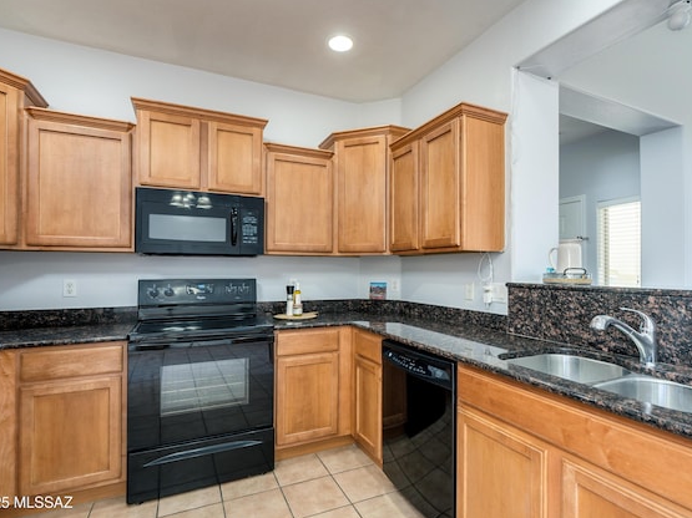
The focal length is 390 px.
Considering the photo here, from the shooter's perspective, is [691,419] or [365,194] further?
[365,194]

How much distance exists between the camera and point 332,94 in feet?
10.7

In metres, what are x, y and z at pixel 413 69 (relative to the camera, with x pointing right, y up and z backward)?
(0.50, 1.40, -2.83)

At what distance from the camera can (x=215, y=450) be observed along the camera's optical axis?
87.9 inches

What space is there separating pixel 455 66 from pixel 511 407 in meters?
2.27

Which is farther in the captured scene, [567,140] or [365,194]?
[567,140]

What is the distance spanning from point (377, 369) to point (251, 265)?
132 centimetres

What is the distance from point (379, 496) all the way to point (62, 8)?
323 cm

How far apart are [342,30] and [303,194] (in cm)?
110

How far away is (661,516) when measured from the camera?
92 cm

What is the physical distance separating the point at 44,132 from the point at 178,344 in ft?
4.69

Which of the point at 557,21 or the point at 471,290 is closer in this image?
the point at 557,21

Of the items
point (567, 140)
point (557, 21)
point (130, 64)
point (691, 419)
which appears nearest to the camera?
point (691, 419)

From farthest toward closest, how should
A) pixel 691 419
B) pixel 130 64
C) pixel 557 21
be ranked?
pixel 130 64 > pixel 557 21 > pixel 691 419

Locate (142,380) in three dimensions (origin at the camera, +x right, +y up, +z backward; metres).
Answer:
(-1.08, -0.65, -2.11)

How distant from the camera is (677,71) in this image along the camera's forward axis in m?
2.68

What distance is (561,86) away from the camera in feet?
7.63

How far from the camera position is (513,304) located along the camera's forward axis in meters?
2.12

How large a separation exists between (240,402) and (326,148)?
1961mm

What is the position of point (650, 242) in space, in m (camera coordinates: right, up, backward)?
(2.27, 0.13, -2.78)

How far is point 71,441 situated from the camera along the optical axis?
2.04m

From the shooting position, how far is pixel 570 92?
7.79ft

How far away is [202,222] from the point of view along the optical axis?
255cm
